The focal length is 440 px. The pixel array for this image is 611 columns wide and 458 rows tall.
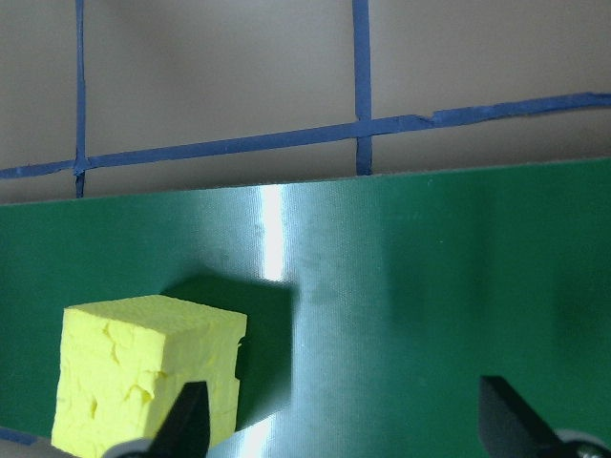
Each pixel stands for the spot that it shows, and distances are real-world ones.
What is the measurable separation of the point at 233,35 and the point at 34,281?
211mm

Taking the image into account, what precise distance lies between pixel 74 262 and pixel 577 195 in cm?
27.0

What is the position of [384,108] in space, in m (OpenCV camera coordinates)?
(0.045, -0.072, 0.265)

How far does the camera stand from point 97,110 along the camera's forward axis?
358 mm

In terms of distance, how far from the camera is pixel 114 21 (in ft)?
1.150

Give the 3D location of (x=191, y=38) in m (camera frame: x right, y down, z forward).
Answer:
(-0.086, -0.138, 0.321)

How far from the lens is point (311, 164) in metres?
0.284

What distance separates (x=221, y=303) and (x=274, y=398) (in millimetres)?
54

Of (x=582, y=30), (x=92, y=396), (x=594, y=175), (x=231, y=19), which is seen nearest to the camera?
(x=594, y=175)

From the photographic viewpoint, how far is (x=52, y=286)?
280 mm

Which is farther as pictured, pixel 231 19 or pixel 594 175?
pixel 231 19

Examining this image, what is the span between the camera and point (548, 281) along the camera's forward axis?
0.172 meters

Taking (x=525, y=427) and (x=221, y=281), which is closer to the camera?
(x=525, y=427)

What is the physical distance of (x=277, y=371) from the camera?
0.217 meters

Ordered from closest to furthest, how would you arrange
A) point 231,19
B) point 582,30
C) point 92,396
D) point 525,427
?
point 525,427, point 92,396, point 582,30, point 231,19

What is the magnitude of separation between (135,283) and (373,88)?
182 mm

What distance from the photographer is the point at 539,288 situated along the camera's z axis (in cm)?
17.3

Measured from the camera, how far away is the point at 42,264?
0.284 meters

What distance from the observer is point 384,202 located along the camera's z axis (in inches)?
7.71

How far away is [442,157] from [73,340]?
0.210 meters

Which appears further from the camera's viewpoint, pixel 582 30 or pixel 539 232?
pixel 582 30

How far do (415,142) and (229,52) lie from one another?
148 millimetres

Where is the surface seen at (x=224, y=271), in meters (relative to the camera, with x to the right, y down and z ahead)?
(-0.044, 0.022, 0.229)
